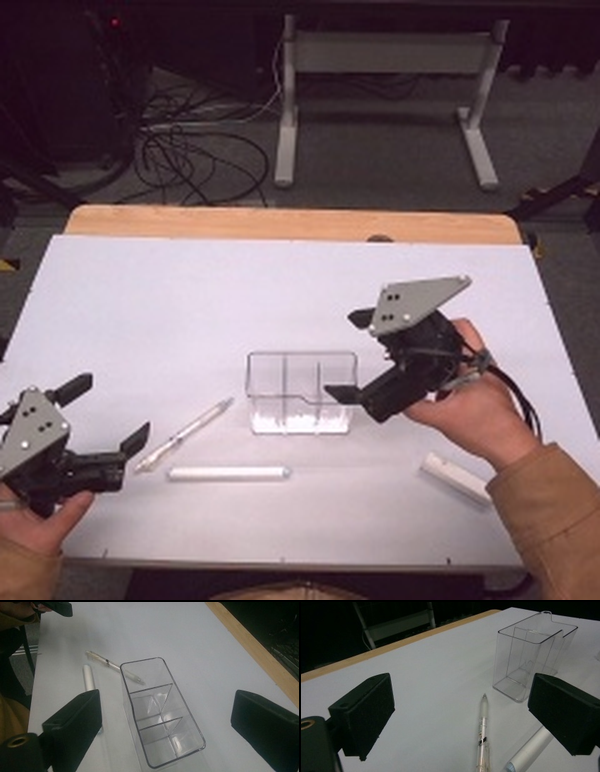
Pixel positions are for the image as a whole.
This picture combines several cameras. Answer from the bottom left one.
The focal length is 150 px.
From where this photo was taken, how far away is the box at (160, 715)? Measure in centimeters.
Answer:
27.7 centimeters
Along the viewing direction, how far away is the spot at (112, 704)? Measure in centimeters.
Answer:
27.7 centimeters
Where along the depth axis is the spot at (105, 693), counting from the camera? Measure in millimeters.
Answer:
288 millimeters
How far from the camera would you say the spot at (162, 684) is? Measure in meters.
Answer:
0.225 meters
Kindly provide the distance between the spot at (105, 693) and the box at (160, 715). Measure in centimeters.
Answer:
11.0 centimeters
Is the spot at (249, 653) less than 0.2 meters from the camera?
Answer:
no
